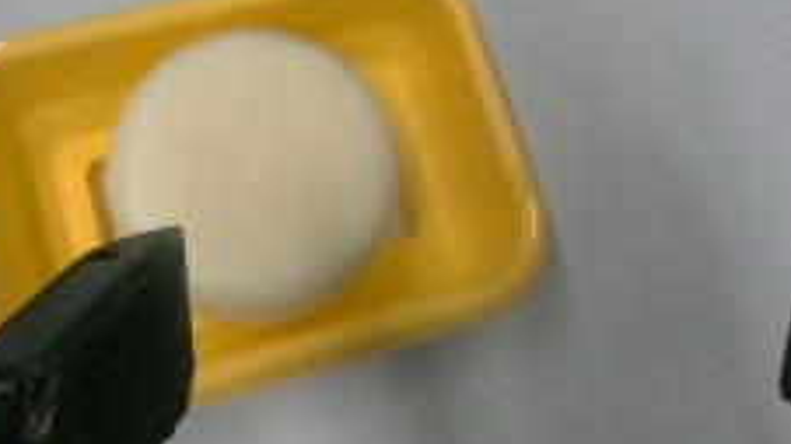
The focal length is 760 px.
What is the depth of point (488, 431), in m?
0.205
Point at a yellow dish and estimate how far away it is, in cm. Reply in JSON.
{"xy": [33, 96], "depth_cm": 18.5}
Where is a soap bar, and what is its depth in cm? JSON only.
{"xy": [250, 162], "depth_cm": 16.4}
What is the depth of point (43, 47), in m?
0.176
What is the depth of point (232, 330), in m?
0.174
